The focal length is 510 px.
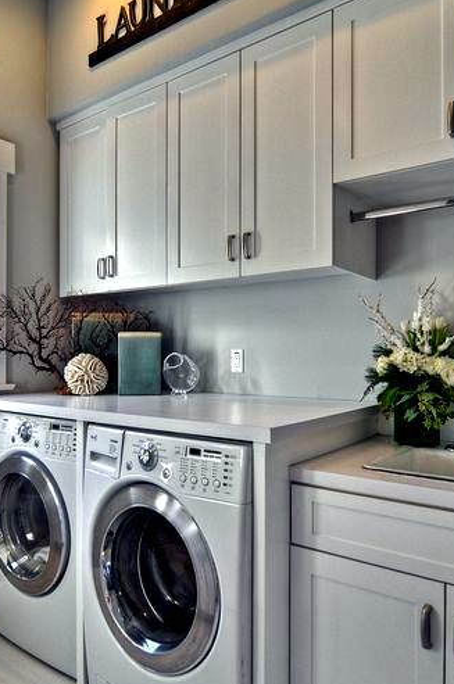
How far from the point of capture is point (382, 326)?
187 centimetres

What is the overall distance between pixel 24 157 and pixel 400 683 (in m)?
2.63

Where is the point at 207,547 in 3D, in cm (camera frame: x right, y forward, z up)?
(-5, 141, -57)

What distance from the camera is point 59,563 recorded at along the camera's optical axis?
189cm

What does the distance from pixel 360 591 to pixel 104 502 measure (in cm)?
86

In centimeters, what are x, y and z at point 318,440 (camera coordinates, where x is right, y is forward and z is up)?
(28, 158, -31)

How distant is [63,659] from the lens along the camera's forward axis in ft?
6.30

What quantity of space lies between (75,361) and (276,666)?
1516 millimetres

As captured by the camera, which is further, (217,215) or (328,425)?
(217,215)

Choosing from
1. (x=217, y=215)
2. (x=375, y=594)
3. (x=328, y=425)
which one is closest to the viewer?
(x=375, y=594)

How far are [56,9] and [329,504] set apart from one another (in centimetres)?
271

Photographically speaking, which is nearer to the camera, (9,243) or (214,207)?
(214,207)

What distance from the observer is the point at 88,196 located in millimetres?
2548

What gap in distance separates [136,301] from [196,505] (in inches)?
60.2

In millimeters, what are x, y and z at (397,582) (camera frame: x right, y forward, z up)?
(420, 1244, -590)

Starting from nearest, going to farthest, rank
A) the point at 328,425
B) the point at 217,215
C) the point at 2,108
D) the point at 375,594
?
the point at 375,594
the point at 328,425
the point at 217,215
the point at 2,108

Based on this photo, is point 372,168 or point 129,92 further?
point 129,92

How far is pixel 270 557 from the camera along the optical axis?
1.35 metres

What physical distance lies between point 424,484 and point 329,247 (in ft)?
2.75

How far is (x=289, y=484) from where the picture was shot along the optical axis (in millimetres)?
1431

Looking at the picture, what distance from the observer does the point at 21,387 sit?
2546 mm

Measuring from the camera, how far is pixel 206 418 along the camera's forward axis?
1535 mm

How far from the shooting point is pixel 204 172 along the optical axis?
208cm
